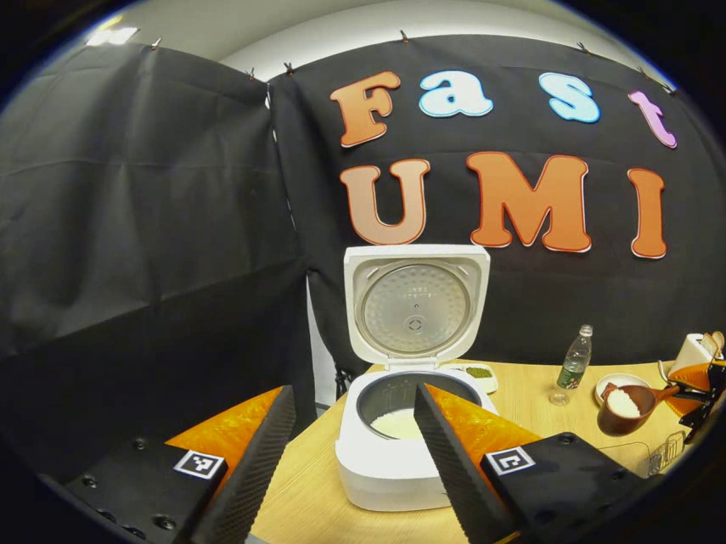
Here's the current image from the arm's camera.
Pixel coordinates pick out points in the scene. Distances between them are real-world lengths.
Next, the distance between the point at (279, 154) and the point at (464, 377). 117.2 centimeters
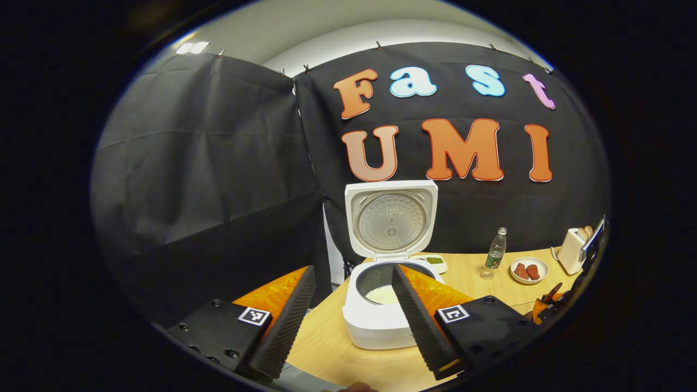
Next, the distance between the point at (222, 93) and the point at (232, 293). 105.3 centimeters
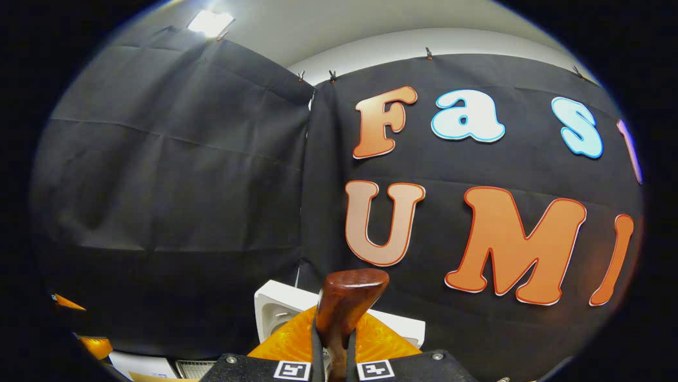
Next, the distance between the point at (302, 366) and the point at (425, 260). 53.3 centimeters
